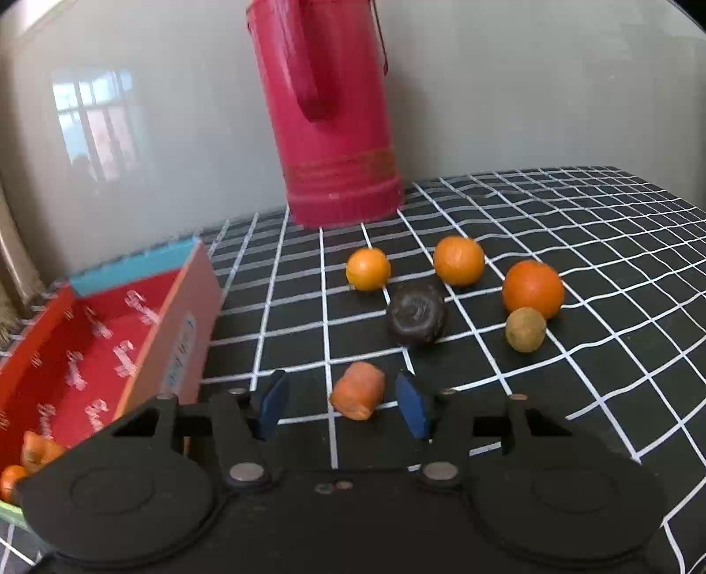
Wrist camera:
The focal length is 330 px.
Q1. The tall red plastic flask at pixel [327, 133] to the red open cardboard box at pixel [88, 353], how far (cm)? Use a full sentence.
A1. The tall red plastic flask at pixel [327, 133] and the red open cardboard box at pixel [88, 353] are 32.8 centimeters apart.

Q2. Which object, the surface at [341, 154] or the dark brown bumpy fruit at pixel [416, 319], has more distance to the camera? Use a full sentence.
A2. Of the surface at [341, 154] and the dark brown bumpy fruit at pixel [416, 319], the camera is farther from the surface at [341, 154].

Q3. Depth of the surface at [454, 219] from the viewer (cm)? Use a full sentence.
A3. Relative to the camera, the surface at [454, 219] sits at a depth of 33.9 centimeters.

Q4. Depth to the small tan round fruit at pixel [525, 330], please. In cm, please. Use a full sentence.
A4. The camera is separated from the small tan round fruit at pixel [525, 330] by 16.4 centimeters.

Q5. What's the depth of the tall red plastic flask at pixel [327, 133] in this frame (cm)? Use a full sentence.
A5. The tall red plastic flask at pixel [327, 133] sits 31.5 centimeters from the camera.

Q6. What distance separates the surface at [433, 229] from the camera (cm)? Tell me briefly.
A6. The surface at [433, 229] is at a depth of 32.8 centimeters.

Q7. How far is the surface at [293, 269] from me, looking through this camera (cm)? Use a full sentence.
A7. The range from the camera to the surface at [293, 269] is 30.8 centimeters.

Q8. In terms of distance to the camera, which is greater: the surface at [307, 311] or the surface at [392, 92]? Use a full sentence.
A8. Out of the surface at [307, 311] and the surface at [392, 92], the one further from the camera is the surface at [392, 92].

